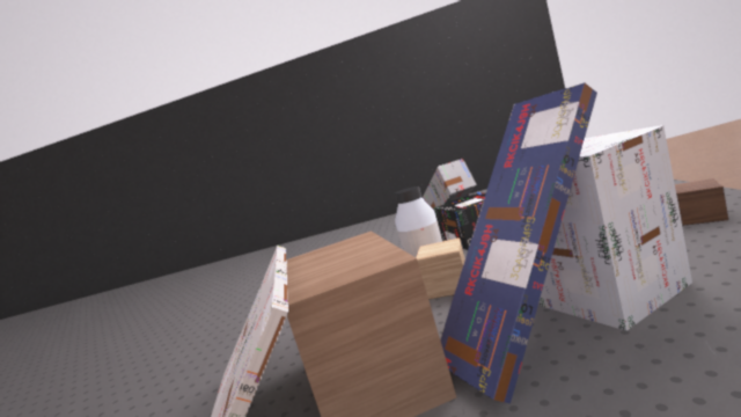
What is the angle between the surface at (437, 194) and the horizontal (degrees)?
90
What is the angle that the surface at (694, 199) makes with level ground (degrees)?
90
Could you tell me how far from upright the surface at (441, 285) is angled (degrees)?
0
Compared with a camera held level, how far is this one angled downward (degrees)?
8
